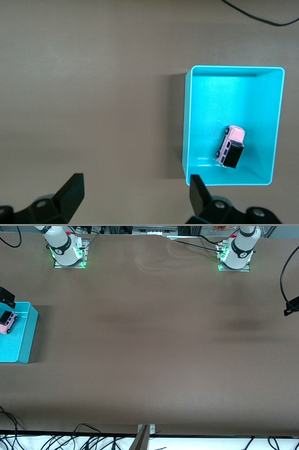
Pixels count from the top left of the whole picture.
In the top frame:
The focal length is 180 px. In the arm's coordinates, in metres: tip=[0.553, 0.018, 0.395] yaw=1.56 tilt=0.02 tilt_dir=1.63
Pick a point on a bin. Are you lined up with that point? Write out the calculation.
Bin: at (186, 126)
Where the gripper would land: (143, 117)
Gap right in the image ≈ 0.120 m
Gap up in the image ≈ -0.019 m
Image right, in the arm's axes = (cos(yaw), sin(yaw)) = (cos(1.56), sin(1.56)) = (0.011, 1.000)
Image up, in the arm's axes = (-sin(yaw), cos(yaw)) = (-1.000, 0.011)
Move = gap right * image right + gap up * image up = 0.120 * (0.011, 1.000) + (-0.019) * (-1.000, 0.011) = (0.020, 0.120) m
Target = tip + move = (0.553, 0.018) + (0.020, 0.120) = (0.573, 0.138) m
Length of the move = sqrt(0.020^2 + 0.120^2) = 0.122 m
Lined up (within 0.02 m)? 0.122 >= 0.02, so no
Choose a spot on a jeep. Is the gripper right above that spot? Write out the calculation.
Jeep: at (230, 145)
Where the gripper would land: (143, 117)
Gap right in the image ≈ 0.257 m
Gap up in the image ≈ -0.081 m
Image right, in the arm's axes = (cos(yaw), sin(yaw)) = (cos(1.56), sin(1.56)) = (0.011, 1.000)
Image up, in the arm's axes = (-sin(yaw), cos(yaw)) = (-1.000, 0.011)
Move = gap right * image right + gap up * image up = 0.257 * (0.011, 1.000) + (-0.081) * (-1.000, 0.011) = (0.084, 0.256) m
Target = tip + move = (0.553, 0.018) + (0.084, 0.256) = (0.637, 0.274) m
Length of the move = sqrt(0.084^2 + 0.256^2) = 0.269 m
Lined up (within 0.02 m)? 0.269 >= 0.02, so no
